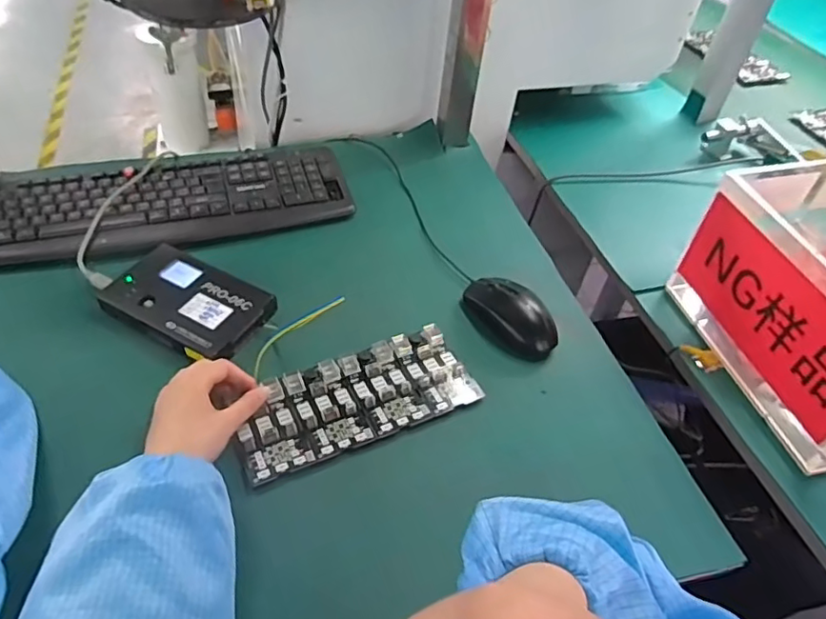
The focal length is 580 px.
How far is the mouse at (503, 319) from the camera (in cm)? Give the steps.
Edge pixels: (468, 284), (554, 349)
Physical span ≈ 11.5 cm
Apparent span = √((554 - 468)² + (349 - 284)²) = 108 px
Depth = focal length × physical span / apparent span = 580 × 11.5 / 108 = 61.8 cm
